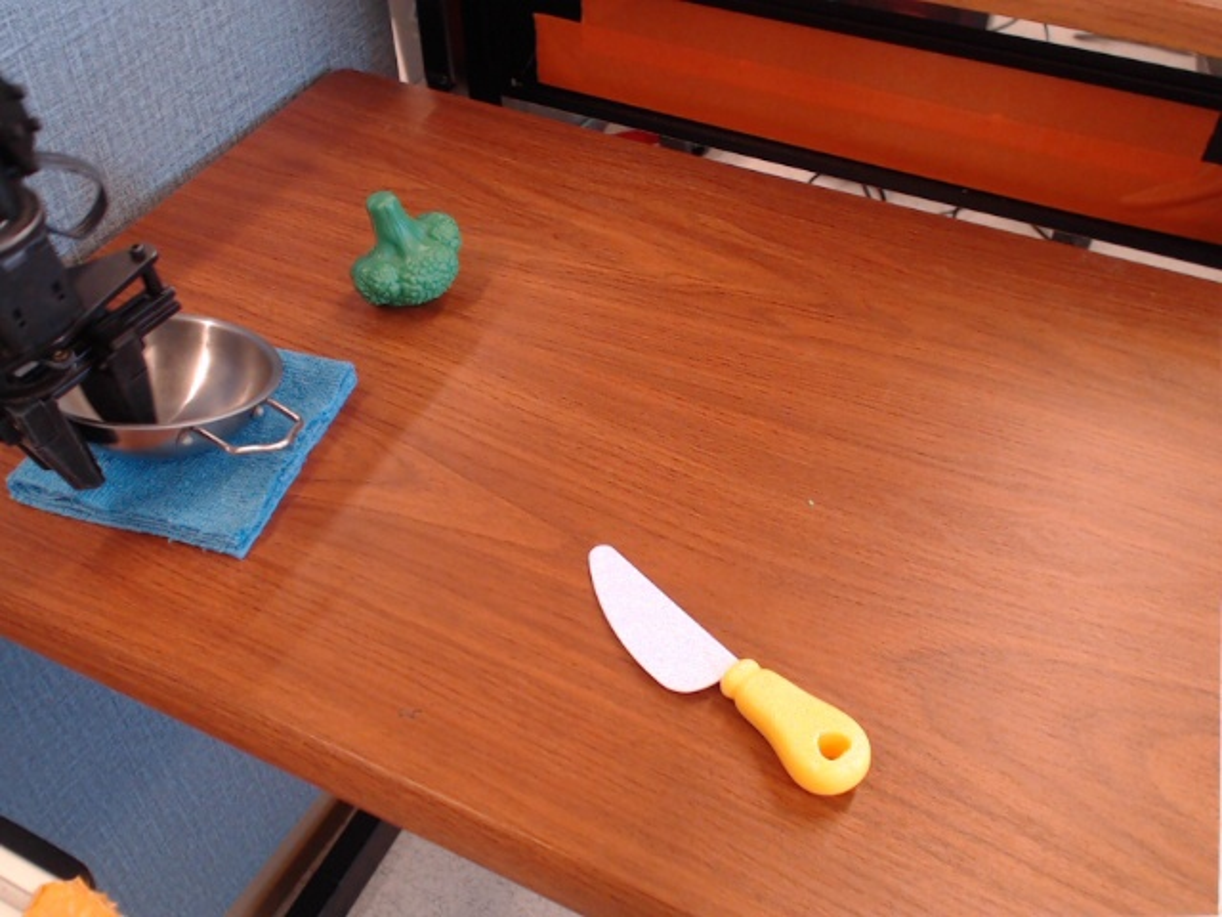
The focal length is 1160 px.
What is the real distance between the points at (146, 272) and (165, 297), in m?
0.01
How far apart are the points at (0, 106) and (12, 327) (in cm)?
7.1
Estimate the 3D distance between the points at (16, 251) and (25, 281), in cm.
1.9
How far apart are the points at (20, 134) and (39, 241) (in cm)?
3.4
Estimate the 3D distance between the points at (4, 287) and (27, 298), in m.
0.01
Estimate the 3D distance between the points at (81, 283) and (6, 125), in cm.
7.6
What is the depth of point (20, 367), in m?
0.39
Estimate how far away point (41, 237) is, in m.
0.37
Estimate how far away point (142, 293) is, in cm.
43.5
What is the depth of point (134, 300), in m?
0.43
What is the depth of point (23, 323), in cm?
38.1
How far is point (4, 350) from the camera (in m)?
0.39
